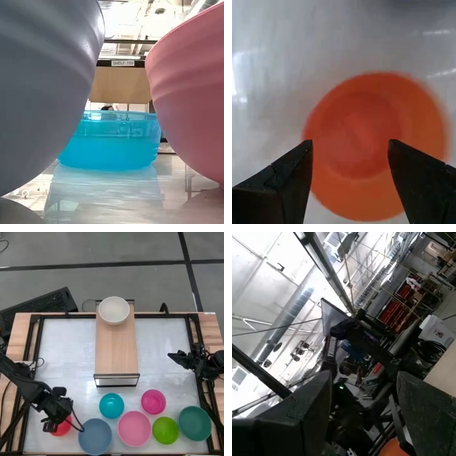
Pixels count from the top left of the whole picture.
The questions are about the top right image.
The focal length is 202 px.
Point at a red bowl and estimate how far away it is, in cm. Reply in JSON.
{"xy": [376, 144], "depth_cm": 20.6}
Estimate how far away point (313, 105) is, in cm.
19.5
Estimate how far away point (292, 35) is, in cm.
17.8
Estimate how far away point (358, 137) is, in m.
0.203
